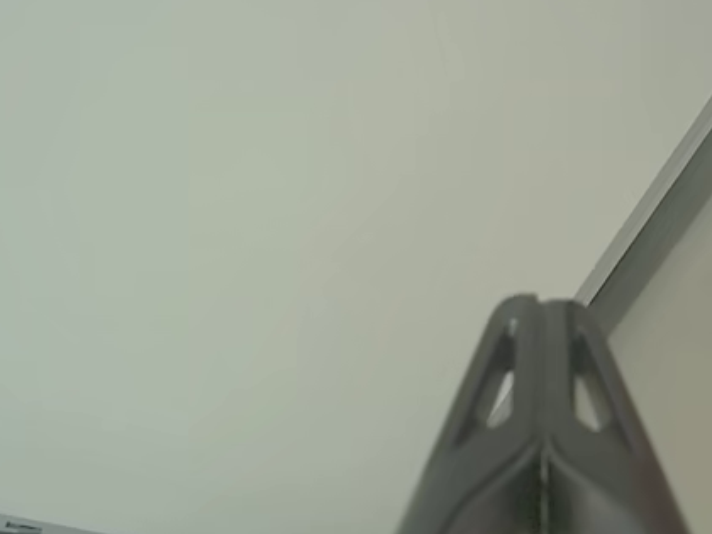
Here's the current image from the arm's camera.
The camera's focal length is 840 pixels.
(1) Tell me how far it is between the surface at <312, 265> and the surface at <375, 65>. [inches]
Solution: That's roughly 8.0 in.
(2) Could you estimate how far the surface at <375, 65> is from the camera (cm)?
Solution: The camera is 69.5 cm from the surface at <375, 65>.
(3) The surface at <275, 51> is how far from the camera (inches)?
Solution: About 27.1 in from the camera.
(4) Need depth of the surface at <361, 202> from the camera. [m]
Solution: Approximately 0.764 m.
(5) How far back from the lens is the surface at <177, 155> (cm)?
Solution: The depth is 73.4 cm.
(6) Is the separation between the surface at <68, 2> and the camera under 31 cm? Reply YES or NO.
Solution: NO
